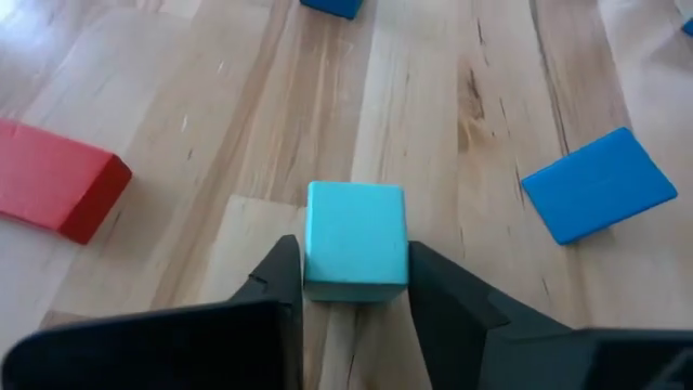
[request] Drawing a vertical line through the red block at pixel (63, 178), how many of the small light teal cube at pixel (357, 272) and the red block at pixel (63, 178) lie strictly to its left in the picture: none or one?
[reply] none
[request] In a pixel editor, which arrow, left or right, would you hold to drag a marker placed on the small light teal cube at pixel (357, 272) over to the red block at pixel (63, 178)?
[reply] left
